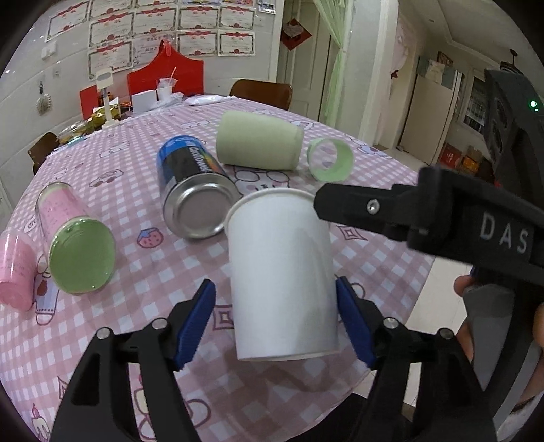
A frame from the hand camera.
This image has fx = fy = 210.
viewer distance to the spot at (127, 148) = 35 cm
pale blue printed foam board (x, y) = Can't see any pale blue printed foam board
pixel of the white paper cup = (282, 272)
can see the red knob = False
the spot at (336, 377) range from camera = 10 cm
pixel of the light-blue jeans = Not in frame
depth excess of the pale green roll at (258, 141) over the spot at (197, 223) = 8 cm
